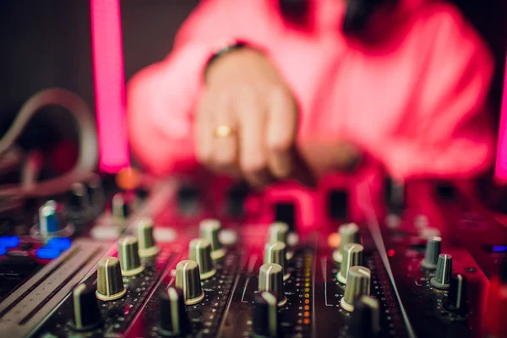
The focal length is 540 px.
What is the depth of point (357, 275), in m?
0.225
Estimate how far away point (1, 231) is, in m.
0.298
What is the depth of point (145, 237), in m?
0.276
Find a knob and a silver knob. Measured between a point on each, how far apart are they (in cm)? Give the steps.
Knob: at (85, 308), depth ≈ 21.9 cm
Silver knob: at (272, 281), depth ≈ 22.9 cm
Offset in the image plane ≈ 7.7 cm
Depth offset = 22.9 − 21.9 = 1.0 cm
Total distance = √(offset in the image plane² + depth offset²) = √(7.7² + 1.0²) = 7.8 cm
